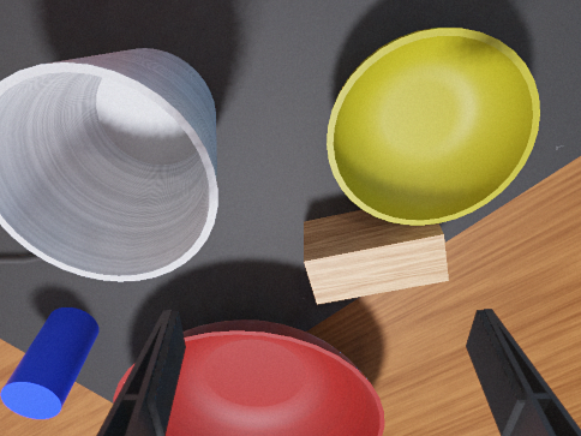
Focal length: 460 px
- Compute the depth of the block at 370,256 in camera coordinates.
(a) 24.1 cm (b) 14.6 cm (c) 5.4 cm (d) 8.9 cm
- (a) 24.1 cm
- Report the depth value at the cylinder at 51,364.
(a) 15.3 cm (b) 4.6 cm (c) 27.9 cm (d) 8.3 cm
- (c) 27.9 cm
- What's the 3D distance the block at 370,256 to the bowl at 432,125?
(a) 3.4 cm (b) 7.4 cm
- (b) 7.4 cm
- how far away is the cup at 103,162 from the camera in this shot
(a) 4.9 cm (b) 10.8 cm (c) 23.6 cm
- (c) 23.6 cm
